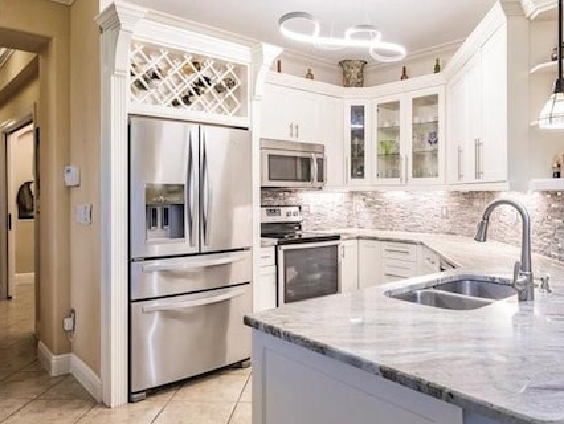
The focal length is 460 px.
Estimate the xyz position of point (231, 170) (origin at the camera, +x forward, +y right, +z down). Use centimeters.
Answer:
(324, -35, -30)

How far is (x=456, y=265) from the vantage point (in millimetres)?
2640

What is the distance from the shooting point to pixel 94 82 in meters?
2.91

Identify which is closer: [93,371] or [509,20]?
[509,20]

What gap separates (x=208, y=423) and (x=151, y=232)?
1.17 metres

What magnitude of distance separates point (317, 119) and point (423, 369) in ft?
11.9

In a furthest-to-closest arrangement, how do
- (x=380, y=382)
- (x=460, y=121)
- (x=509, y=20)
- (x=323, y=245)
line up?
(x=323, y=245) → (x=460, y=121) → (x=509, y=20) → (x=380, y=382)

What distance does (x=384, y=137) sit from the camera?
452 centimetres

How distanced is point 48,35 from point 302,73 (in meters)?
2.38

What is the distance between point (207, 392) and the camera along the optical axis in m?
3.02

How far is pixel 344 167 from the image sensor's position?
4677 millimetres

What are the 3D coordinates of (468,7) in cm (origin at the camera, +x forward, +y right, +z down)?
(337, 143, -157)

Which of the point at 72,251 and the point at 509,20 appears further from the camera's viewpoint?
the point at 72,251

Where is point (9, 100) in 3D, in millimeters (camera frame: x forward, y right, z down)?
(5281, -3002, -1249)

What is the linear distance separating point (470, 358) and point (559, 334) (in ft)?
1.25

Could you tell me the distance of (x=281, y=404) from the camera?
144 cm

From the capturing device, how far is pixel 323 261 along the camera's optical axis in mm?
4151

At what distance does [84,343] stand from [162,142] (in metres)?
1.47

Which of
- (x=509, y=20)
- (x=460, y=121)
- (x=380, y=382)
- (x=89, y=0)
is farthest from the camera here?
(x=460, y=121)

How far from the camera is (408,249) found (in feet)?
13.1

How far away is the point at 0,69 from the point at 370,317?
5102 millimetres

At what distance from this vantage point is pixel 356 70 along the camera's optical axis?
477 centimetres

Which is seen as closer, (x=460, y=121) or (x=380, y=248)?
(x=460, y=121)
